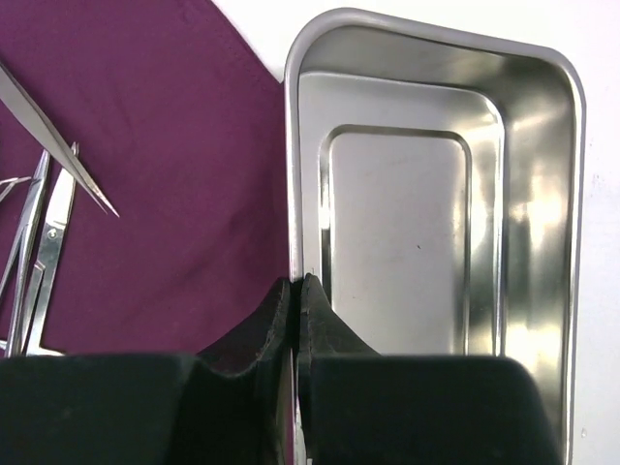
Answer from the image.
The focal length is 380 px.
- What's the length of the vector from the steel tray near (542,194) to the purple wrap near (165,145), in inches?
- roughly 7.7 in
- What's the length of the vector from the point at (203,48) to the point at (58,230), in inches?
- roughly 4.7 in
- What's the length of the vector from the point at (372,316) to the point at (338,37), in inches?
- roughly 5.4 in
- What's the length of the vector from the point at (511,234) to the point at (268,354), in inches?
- roughly 7.0 in
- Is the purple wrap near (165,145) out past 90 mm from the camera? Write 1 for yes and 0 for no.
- 1
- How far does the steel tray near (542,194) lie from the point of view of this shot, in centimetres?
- roughly 19.3 cm
